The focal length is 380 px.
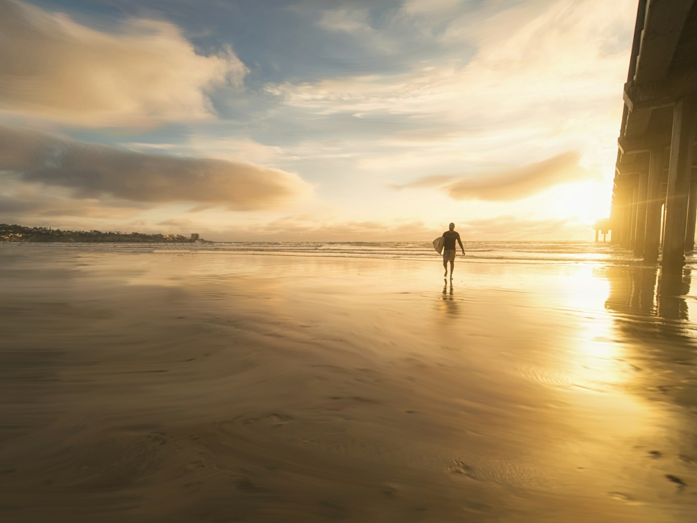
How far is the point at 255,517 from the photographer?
1.78m

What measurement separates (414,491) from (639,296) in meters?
9.88

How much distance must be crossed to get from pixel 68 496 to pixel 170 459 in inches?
18.4

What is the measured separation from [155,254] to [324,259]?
611 inches

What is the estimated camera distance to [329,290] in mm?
10240

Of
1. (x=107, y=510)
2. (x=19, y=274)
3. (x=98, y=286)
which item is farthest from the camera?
(x=19, y=274)

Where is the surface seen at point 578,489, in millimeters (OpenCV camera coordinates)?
(1213, 1194, 1978)

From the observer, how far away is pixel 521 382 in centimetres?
356

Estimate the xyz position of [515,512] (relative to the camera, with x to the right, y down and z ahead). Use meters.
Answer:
(0.80, 1.20, 1.81)

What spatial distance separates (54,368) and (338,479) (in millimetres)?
3337

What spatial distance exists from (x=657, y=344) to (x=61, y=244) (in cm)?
7566

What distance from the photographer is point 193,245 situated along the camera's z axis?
64522 millimetres

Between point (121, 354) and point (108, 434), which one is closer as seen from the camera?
point (108, 434)

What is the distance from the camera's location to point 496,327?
19.4ft

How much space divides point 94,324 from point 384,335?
14.4ft

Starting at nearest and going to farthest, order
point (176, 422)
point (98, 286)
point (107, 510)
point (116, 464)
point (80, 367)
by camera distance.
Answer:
point (107, 510), point (116, 464), point (176, 422), point (80, 367), point (98, 286)

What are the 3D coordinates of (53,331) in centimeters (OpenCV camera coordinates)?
(-408, 97, 538)

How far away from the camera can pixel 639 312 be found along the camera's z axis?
7.20m

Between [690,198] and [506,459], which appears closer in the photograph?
[506,459]

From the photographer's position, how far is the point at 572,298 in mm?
8917

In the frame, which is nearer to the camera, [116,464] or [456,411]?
[116,464]

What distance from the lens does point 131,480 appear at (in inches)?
80.1

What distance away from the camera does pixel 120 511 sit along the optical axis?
181 centimetres
